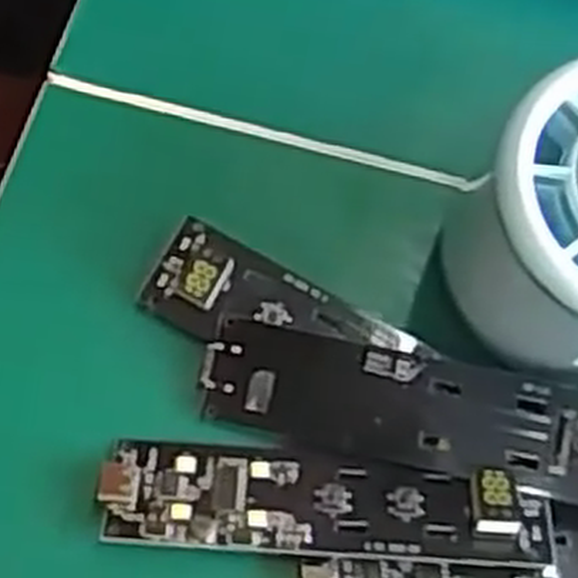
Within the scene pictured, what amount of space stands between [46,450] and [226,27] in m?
0.12

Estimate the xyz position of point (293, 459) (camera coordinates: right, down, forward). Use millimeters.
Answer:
(1, 36, 245)

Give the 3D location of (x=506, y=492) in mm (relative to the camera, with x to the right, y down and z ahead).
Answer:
(44, 41, 236)

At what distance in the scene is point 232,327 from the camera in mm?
251

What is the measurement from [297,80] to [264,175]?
2.8 centimetres

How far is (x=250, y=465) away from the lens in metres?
0.24

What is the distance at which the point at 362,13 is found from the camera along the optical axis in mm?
296

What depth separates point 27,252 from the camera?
0.868ft

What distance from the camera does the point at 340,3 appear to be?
0.972 feet

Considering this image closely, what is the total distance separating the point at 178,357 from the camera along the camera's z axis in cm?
25.5

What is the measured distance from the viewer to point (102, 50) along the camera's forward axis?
0.28 metres

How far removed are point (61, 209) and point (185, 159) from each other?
33mm

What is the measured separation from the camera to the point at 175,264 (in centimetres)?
25.7

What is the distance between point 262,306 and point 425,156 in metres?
0.06

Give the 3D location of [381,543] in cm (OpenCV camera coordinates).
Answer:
(1.8, 5.1, 23.5)

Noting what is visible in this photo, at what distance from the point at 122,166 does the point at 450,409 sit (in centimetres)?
9.9

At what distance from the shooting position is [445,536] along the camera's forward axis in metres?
0.24
